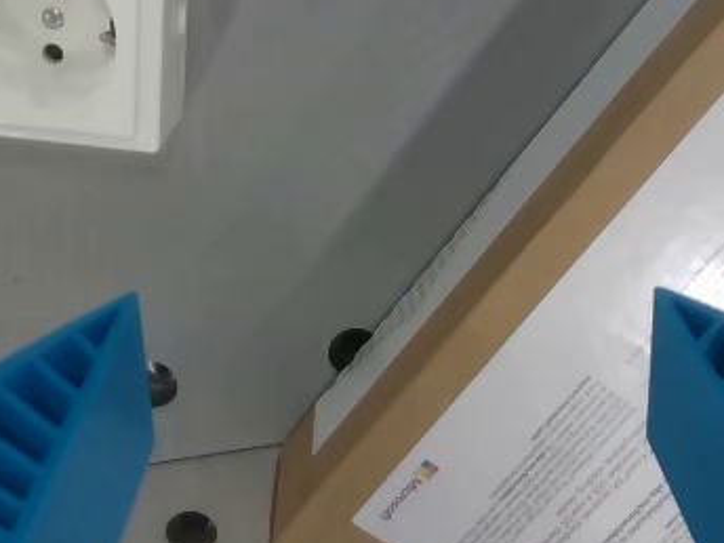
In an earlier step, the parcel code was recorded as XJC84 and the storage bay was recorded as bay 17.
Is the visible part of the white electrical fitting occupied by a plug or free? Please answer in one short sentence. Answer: The visible part of the fitting is free, with no plug inserted.
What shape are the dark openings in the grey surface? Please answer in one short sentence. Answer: The dark openings are round.
how far away is the white socket at (51, 9) from the spot at (346, 9)
Reply in plain English. Answer: It comes to 8.5 cm.
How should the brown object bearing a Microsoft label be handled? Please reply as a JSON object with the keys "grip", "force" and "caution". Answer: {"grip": "hold it by opposite edges", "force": "gentle but secure", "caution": "avoid crushing the cardboard or tearing the label"}
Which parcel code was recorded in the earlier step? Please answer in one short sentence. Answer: The recorded parcel code was XJC84.
